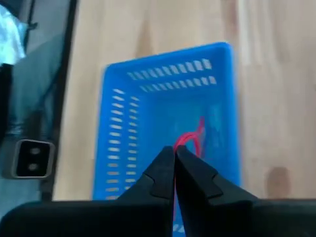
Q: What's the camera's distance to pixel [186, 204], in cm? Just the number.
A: 7.9
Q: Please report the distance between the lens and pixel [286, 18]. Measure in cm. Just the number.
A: 19.7
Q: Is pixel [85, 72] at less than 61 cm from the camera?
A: yes
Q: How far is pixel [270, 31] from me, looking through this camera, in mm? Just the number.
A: 201
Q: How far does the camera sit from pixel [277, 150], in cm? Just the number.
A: 17.8
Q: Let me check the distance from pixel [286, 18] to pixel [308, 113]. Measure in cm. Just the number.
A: 9.2
